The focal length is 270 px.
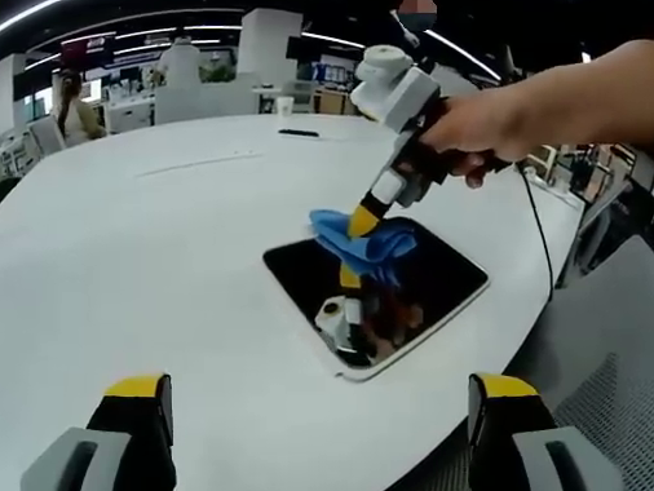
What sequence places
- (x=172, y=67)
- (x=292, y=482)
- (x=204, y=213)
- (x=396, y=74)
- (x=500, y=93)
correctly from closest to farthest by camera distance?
(x=292, y=482), (x=500, y=93), (x=396, y=74), (x=204, y=213), (x=172, y=67)

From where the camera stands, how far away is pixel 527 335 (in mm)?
240

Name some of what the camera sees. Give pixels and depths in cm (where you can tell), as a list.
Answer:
- blue cloth [390,244]: 28.5 cm
- mirror [436,290]
- table [126,257]: 26.0 cm

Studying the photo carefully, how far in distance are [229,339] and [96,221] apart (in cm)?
32.7

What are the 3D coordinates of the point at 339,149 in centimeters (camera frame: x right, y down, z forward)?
(3.6, -27.1, 74.0)

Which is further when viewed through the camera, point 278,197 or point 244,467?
point 278,197

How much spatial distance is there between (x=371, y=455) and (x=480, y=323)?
0.181 metres

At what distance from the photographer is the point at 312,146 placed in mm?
726

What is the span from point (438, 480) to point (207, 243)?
0.323 m

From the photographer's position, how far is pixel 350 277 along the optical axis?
0.903 feet

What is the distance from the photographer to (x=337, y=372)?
0.617 feet

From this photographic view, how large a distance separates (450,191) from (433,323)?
44.2cm

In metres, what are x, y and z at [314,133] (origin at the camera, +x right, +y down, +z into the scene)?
(-0.038, -0.368, 0.850)

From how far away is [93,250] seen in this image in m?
0.262

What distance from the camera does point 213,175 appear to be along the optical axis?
1.587 ft

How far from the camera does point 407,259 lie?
0.317 meters

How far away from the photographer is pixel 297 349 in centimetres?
20.3

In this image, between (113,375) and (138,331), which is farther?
(138,331)
